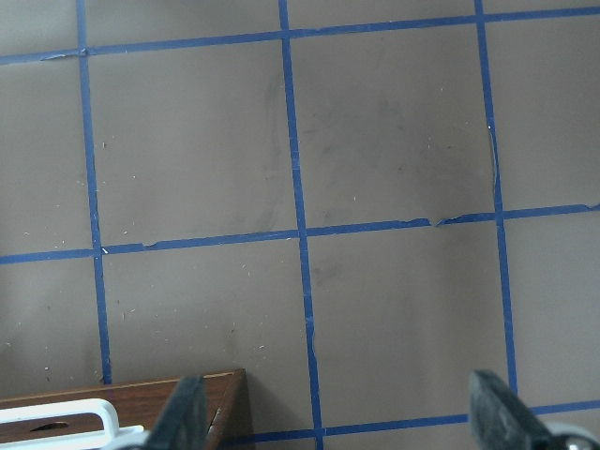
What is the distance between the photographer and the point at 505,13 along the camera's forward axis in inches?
20.62

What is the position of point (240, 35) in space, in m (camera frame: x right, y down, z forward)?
(-0.072, -0.228, 0.519)

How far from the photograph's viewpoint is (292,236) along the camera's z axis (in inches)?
20.45

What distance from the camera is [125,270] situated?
516mm

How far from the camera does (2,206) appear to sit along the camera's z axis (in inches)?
20.22

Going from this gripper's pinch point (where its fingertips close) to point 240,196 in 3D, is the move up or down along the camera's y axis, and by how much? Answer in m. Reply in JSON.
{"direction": "up", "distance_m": 0.094}

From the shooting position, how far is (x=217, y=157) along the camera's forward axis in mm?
518

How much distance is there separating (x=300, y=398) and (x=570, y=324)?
1.107 ft

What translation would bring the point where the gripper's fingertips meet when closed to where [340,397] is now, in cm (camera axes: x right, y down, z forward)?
(3.5, 14.6, 35.9)

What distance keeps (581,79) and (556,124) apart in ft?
0.208

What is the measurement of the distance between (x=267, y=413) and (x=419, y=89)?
1.405 ft

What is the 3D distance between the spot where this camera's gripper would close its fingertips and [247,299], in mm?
367

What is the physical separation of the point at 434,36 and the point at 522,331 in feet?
1.217

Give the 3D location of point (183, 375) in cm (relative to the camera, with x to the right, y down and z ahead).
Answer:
(-14.0, 17.7, 51.8)

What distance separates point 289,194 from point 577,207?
1.142ft

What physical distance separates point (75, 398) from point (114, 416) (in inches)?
6.05

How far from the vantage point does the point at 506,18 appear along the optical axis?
0.524 m

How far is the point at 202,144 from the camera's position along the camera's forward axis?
0.518 metres

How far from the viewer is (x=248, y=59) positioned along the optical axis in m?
0.519

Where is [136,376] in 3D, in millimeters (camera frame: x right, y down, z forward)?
(-196, 178, 517)

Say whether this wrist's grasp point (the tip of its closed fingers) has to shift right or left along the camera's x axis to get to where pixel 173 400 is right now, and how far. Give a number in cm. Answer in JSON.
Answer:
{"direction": "left", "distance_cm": 4.9}

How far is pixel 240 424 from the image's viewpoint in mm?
517
